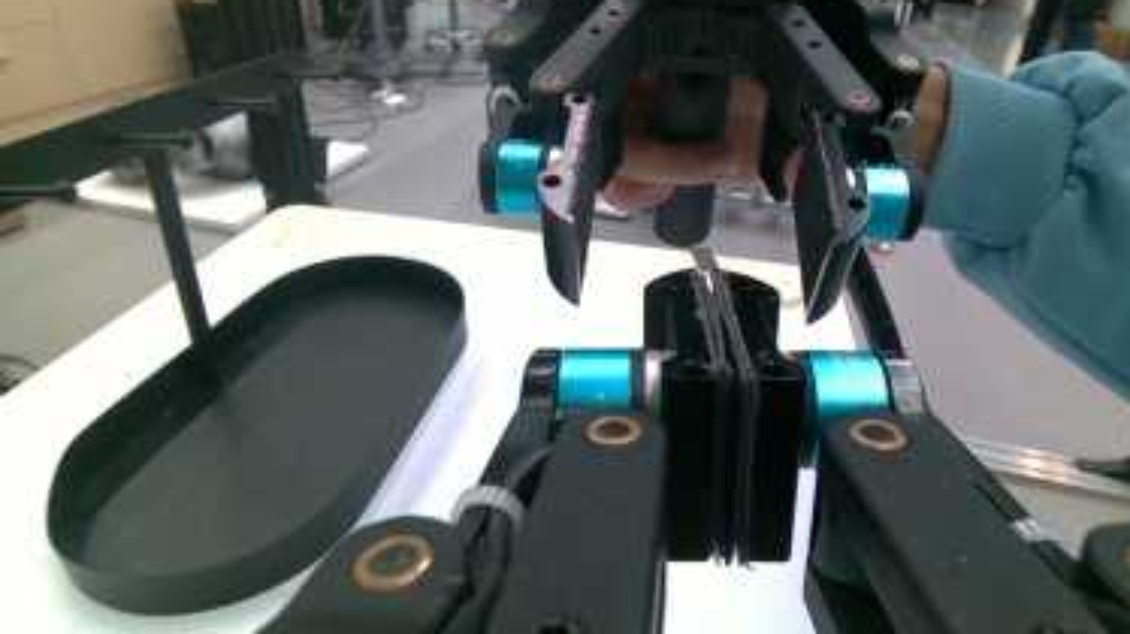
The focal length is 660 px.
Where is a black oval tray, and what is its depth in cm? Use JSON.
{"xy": [216, 481], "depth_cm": 36.9}
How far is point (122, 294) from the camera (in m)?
1.68
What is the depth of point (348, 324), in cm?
50.3
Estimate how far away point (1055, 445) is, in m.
1.42
